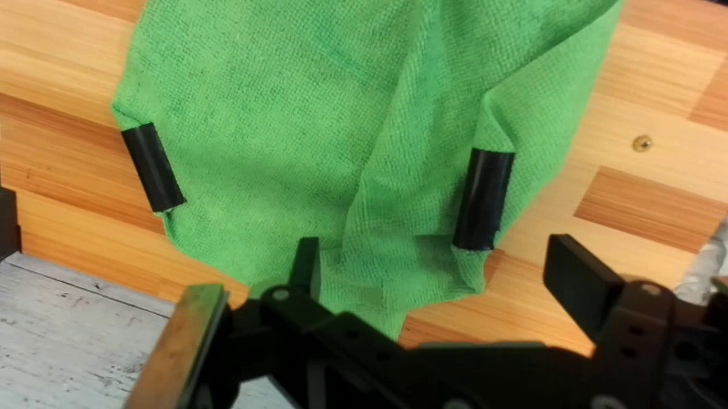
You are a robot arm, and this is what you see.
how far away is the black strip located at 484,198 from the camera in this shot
The black strip located at 484,198 sits about 19.2 centimetres away.

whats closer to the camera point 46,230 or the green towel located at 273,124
The green towel located at 273,124 is closer.

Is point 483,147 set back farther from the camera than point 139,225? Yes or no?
no

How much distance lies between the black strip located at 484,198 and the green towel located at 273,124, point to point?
Close to 11.3 centimetres.

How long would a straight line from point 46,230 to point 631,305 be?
Close to 32.3 centimetres.

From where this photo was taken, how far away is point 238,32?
Roughly 20.0 centimetres from the viewpoint.

